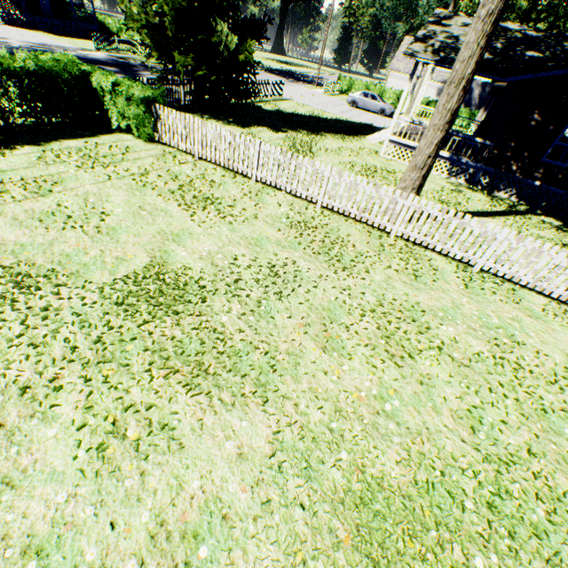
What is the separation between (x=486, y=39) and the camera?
6707 millimetres

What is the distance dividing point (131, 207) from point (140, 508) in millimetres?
6637

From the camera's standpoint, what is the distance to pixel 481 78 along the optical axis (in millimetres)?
20172

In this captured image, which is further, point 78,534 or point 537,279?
point 537,279

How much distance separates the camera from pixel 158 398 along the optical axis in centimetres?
388

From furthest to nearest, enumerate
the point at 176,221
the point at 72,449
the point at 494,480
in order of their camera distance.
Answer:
the point at 176,221 > the point at 494,480 > the point at 72,449

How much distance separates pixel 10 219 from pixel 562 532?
10701mm

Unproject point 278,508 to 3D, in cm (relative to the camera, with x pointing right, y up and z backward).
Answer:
(-7, -254, -321)

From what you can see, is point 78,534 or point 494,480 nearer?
point 78,534

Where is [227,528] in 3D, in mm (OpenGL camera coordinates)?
(-596, -2588, -3006)

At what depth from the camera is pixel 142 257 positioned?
19.6ft

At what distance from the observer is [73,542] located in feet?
8.93

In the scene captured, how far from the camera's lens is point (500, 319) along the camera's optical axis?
665 centimetres

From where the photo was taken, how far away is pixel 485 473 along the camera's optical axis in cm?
393

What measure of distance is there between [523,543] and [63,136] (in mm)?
14991

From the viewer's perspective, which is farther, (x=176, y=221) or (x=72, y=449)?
(x=176, y=221)

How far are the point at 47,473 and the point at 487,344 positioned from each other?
24.3 feet

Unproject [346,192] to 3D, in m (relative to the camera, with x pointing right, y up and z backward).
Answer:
(1.91, 2.80, -8.66)

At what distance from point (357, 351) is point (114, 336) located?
13.3 feet

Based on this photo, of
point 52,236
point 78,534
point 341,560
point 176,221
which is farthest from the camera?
point 176,221

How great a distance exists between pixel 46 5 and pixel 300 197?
46663mm

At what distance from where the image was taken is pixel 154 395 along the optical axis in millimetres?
3898

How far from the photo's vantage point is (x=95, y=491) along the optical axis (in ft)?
9.96
